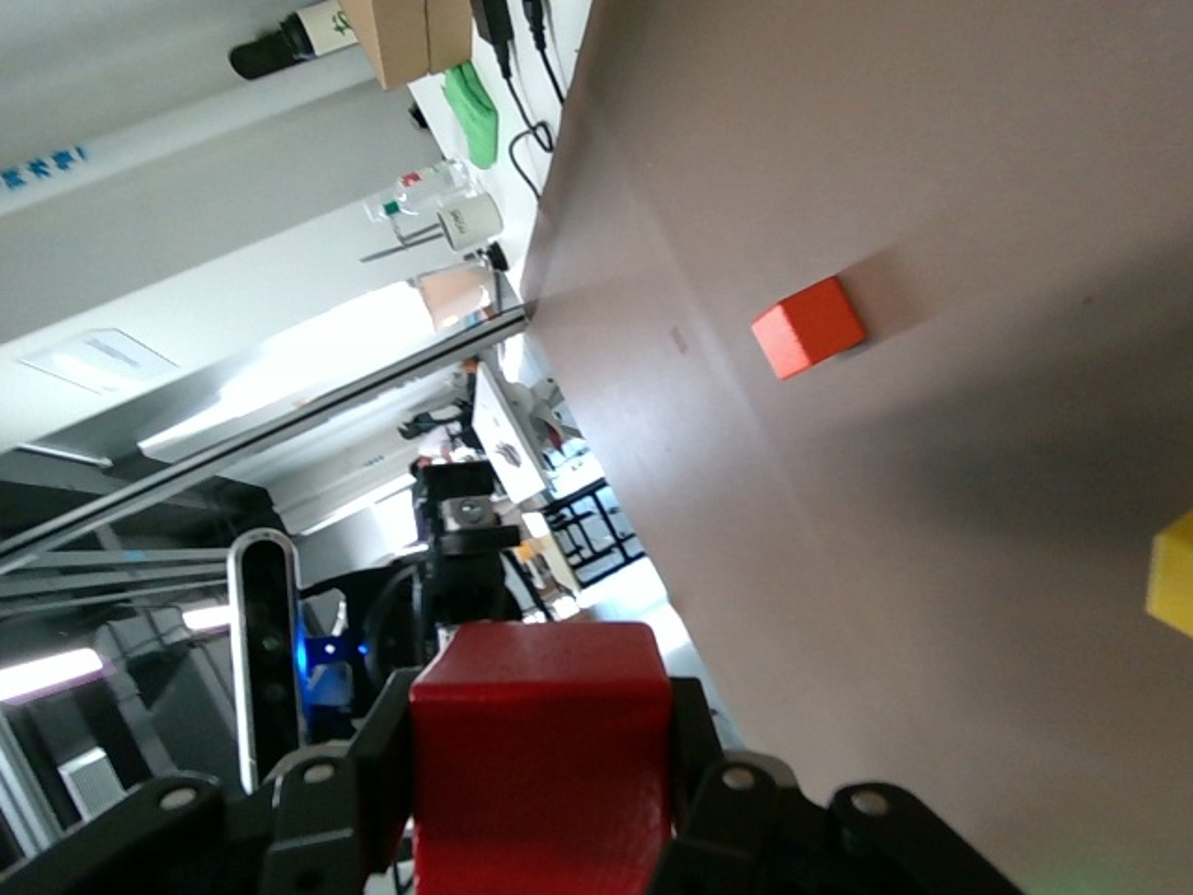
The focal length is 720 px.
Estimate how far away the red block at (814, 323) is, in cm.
48.7
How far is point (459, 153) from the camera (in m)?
1.380
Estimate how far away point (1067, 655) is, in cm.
46.0
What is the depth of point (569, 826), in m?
0.136
